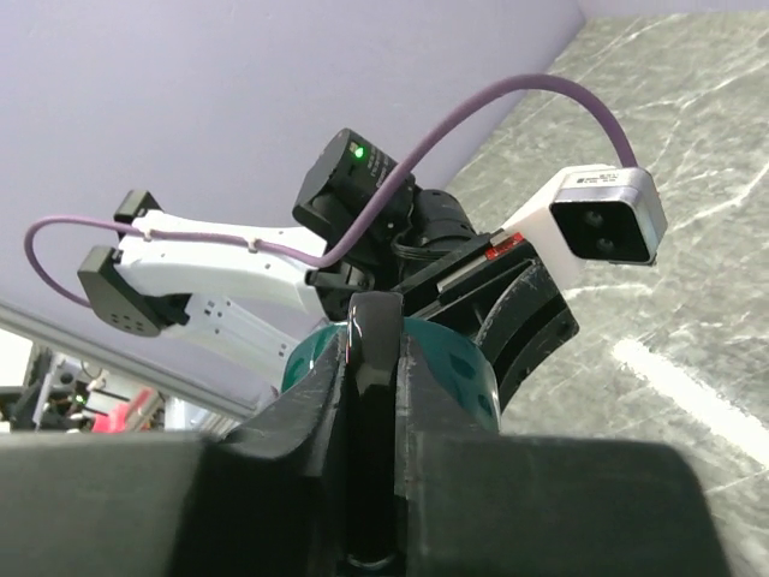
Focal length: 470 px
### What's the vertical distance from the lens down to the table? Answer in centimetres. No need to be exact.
48 centimeters

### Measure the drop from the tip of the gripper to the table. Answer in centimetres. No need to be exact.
39 centimeters

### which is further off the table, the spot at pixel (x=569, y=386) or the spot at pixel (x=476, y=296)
the spot at pixel (x=476, y=296)

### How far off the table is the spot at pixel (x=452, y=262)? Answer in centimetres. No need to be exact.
33 centimeters

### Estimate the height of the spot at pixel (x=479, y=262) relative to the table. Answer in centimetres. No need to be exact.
32 centimeters

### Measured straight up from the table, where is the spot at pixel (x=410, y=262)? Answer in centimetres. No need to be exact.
32 centimeters

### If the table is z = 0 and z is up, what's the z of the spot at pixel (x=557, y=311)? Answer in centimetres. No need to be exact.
29 centimeters

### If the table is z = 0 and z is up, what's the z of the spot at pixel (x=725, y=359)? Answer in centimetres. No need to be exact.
0 centimeters

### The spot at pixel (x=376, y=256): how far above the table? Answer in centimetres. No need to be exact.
32 centimeters

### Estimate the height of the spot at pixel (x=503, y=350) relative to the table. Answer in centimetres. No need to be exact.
30 centimeters

